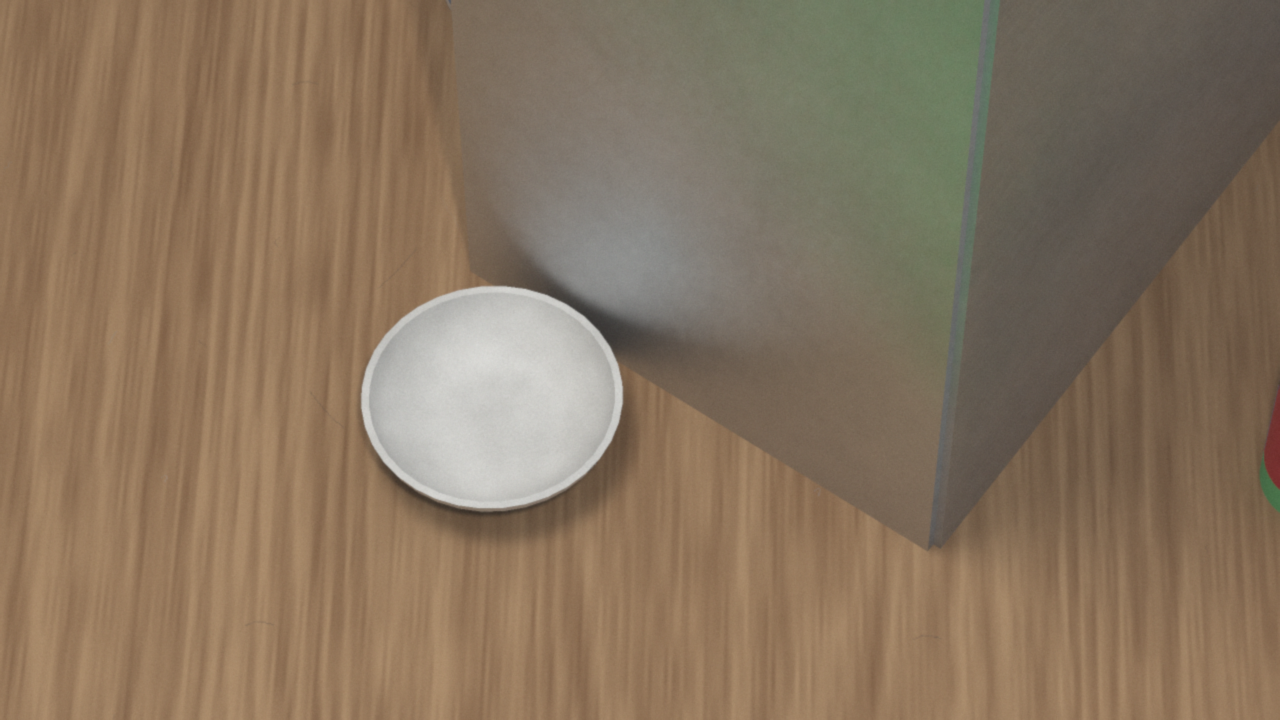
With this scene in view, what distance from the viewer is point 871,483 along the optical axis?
65.55 inches

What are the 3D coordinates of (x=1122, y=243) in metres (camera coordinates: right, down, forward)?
(0.190, -0.046, 1.671)

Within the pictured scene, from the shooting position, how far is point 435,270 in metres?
1.750

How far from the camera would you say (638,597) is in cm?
166.7

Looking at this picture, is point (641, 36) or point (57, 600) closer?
point (641, 36)

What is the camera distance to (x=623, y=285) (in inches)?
65.90

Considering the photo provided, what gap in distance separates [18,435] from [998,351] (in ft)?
1.319

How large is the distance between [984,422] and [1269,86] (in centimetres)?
21.4

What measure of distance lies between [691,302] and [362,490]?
0.515 feet

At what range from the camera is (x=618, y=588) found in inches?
65.71

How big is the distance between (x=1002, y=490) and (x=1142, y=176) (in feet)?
0.464

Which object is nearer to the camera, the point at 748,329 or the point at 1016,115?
the point at 1016,115

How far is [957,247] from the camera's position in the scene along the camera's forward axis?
1495 mm

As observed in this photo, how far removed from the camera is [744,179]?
61.18 inches

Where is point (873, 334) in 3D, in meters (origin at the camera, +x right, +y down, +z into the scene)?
(0.087, -0.009, 1.578)

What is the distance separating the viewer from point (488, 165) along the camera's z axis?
167.1cm

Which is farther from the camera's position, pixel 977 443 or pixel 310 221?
pixel 310 221

